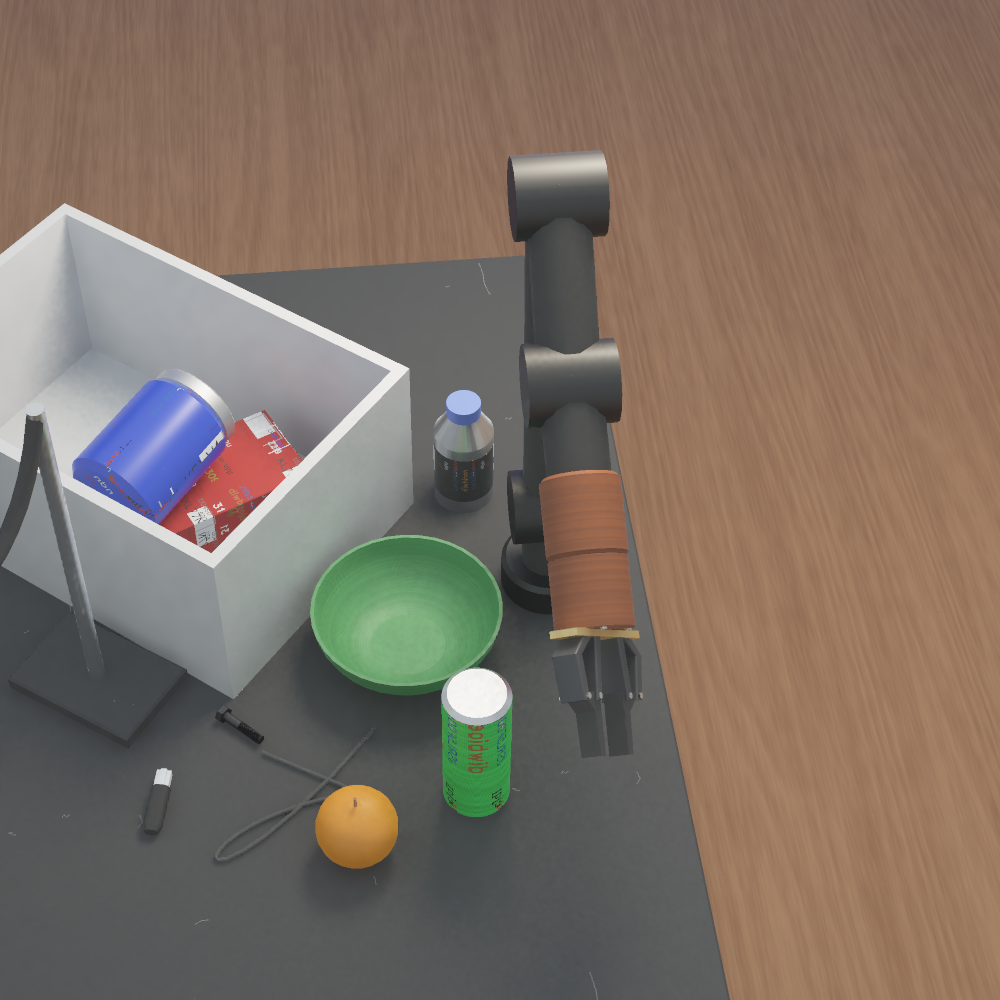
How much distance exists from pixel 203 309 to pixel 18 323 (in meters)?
0.177

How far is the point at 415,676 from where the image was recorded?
1.626 meters

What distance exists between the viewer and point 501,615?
1.609 meters

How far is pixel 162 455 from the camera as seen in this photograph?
160.0 centimetres

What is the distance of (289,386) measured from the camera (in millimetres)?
1731

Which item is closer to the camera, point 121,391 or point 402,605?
point 402,605

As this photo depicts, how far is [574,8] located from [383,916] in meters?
2.304

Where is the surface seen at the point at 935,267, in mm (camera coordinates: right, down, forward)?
(670, -358, 3006)

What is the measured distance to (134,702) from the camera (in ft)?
5.224

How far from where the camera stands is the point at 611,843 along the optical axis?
1527mm

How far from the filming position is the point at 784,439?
2.761 metres

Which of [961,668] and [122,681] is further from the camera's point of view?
[961,668]

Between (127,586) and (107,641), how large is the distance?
0.069 metres

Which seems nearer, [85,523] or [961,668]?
[85,523]

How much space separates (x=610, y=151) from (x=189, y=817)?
1.885 m

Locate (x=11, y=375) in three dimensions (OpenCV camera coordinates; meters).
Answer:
(-0.448, -0.114, 1.791)

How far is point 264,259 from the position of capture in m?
2.998

